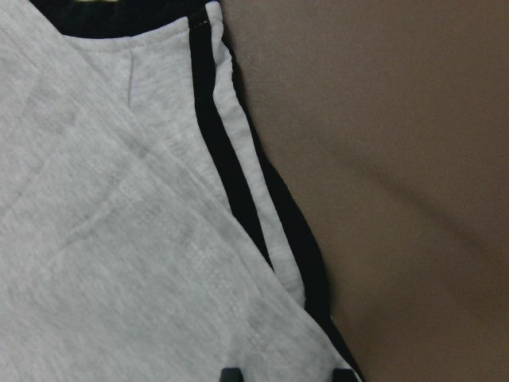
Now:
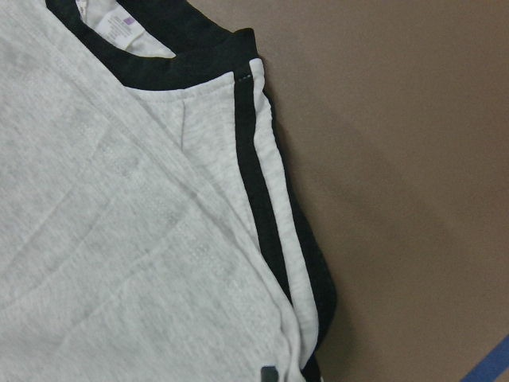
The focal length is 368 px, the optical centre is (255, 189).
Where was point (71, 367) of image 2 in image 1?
out of view
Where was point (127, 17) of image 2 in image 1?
out of view
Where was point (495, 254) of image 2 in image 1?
out of view
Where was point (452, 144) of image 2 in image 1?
out of view
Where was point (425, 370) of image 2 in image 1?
out of view
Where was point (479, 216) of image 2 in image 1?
out of view
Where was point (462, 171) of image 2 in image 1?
out of view
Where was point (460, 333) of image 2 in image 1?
out of view
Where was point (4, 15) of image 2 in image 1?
out of view
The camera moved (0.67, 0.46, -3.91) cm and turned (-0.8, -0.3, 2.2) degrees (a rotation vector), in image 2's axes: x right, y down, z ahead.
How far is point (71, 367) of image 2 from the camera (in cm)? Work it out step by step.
Match in image 1: out of view, so can't triangulate
Estimated depth ≈ 20.9 cm
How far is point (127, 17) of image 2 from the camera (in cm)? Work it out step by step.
Match in image 1: out of view, so can't triangulate
Estimated depth ≈ 22.9 cm
